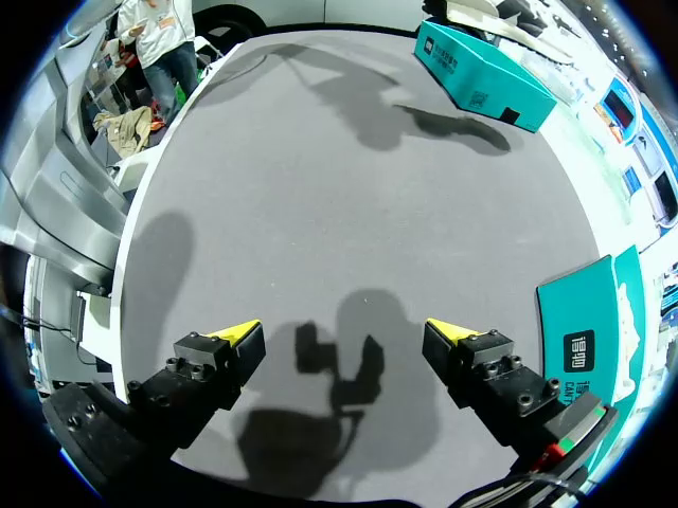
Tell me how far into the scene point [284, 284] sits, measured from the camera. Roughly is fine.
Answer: about 23 cm
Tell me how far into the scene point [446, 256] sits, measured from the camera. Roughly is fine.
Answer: about 25 cm
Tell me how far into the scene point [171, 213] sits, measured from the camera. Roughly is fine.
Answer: about 26 cm
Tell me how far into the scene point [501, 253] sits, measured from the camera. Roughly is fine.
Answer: about 26 cm
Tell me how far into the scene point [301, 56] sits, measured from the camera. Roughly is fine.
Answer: about 46 cm
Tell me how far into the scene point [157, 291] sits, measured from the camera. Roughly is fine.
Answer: about 21 cm
